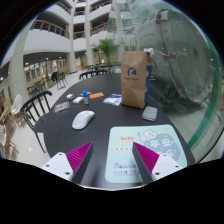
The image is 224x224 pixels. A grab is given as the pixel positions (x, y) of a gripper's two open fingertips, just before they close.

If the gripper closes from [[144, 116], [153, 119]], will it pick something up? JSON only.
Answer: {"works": false, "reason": "too_narrow"}

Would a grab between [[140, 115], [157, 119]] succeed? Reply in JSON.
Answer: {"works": true}

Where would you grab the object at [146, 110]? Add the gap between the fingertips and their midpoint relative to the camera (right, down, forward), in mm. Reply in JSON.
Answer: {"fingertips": [[141, 112], [159, 114]], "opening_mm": 90, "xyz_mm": [180, 8, 388]}

